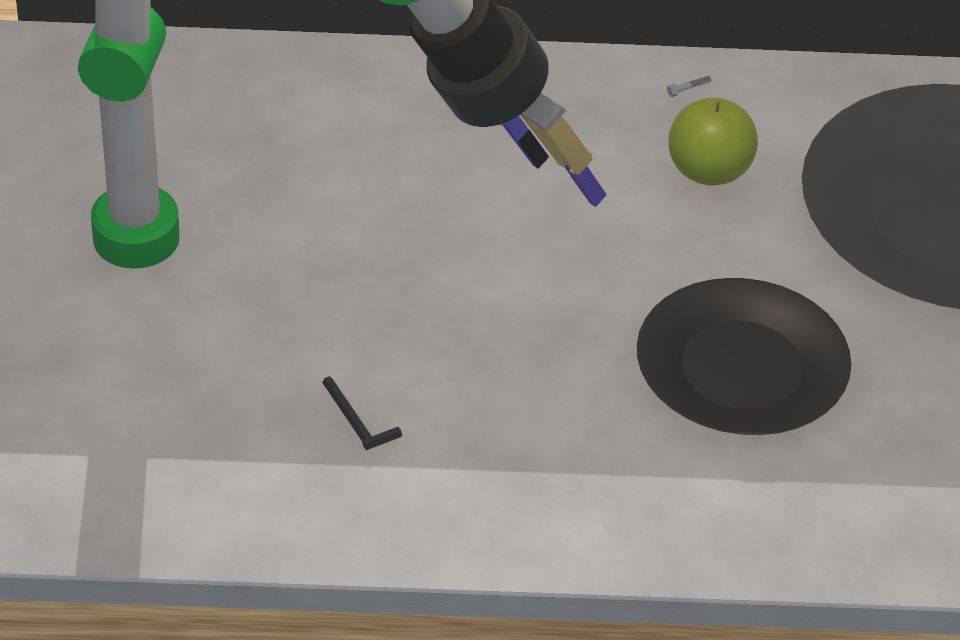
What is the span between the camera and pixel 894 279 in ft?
7.076

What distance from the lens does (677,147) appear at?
7.274 ft

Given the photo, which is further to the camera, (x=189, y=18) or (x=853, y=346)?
(x=189, y=18)

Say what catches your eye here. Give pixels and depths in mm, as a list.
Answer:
- bolt (687, 85): 2322 mm

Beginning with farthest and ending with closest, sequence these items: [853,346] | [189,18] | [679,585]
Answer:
[189,18], [853,346], [679,585]

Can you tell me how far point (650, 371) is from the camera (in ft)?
6.838

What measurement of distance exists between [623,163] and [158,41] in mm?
428

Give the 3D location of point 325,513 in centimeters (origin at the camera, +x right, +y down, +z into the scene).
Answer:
(-11.2, 14.0, 199.5)

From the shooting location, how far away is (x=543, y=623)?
9.067 ft

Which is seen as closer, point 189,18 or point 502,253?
point 502,253

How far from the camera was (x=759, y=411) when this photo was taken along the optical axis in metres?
2.070

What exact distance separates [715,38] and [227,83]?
64.2 cm

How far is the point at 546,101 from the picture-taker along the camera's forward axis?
1.918m

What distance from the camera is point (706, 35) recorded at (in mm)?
2763

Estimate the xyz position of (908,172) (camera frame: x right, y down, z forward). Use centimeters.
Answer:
(35.1, -12.1, 226.2)

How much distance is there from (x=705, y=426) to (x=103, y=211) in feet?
1.640

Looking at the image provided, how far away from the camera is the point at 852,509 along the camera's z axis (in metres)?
2.016

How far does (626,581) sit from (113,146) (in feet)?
1.672
